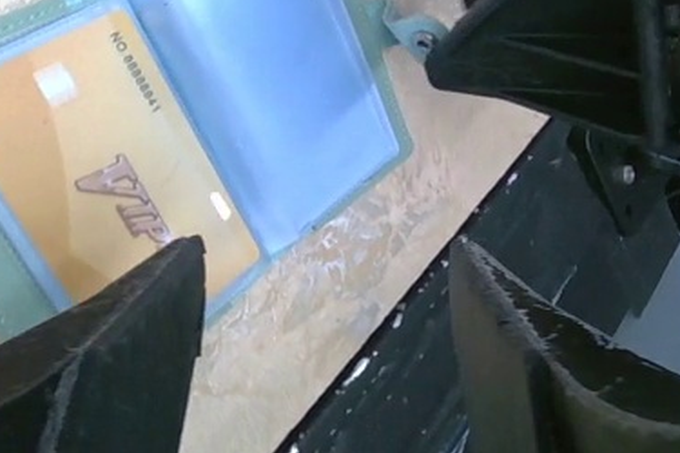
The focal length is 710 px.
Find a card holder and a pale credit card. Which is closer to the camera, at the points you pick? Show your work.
Card holder: at (256, 66), depth ≈ 22.7 cm
Pale credit card: at (75, 125), depth ≈ 19.2 cm
Compare the depths: 19.2 < 22.7
Closer: pale credit card
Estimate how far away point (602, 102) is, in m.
0.209
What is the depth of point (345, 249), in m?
0.260
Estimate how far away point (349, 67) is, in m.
0.252
